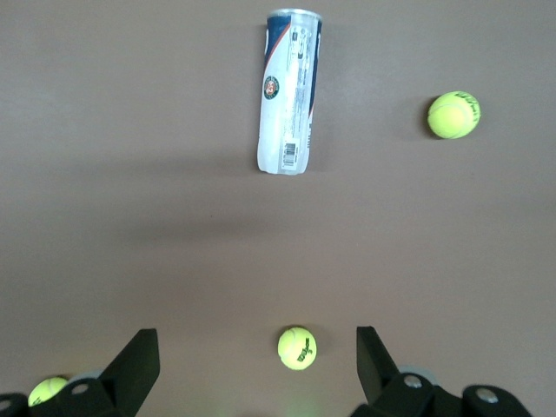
Would a person facing the camera need to reach to their left to get the tennis ball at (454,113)?
Yes
With the gripper at the image centre, which of its sides is less likely to bump the tennis ball, left or right?
Left
